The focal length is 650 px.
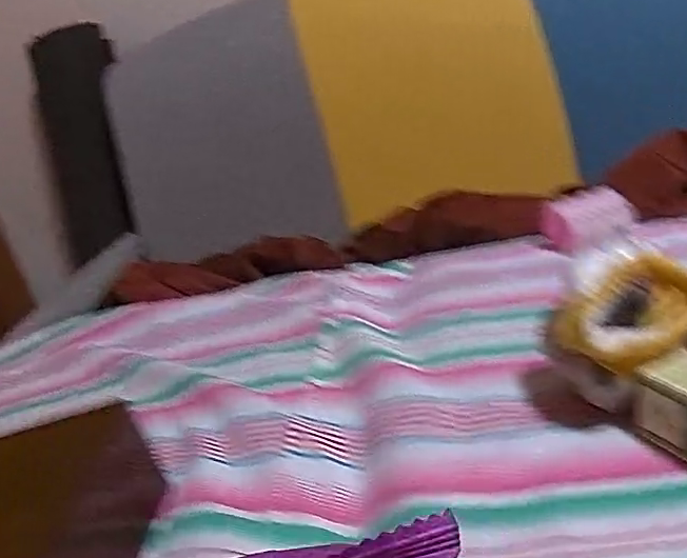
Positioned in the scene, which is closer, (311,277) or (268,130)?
(311,277)

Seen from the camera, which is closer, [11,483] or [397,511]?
[397,511]

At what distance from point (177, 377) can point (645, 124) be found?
2.838 ft

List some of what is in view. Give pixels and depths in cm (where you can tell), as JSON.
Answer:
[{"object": "yellow ring", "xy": [631, 309]}, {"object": "panel", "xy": [420, 82], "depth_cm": 100.4}]

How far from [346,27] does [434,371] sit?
823 mm

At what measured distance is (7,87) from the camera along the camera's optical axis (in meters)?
1.35

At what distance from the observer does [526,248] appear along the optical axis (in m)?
0.50

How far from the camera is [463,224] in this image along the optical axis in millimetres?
548

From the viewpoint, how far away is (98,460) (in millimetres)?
256

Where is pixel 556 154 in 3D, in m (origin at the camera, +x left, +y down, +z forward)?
(-0.334, -0.212, 0.984)

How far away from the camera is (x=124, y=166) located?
3.748 ft

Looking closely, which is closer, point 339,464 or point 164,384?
point 339,464

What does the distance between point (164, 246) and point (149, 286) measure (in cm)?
49.6

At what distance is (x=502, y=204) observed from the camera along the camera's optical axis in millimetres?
552

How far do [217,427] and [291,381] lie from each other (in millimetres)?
54

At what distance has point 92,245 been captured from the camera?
1.25 m

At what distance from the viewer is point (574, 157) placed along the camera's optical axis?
98.0 centimetres

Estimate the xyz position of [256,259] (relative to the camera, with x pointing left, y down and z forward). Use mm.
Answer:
(93, -22, 698)
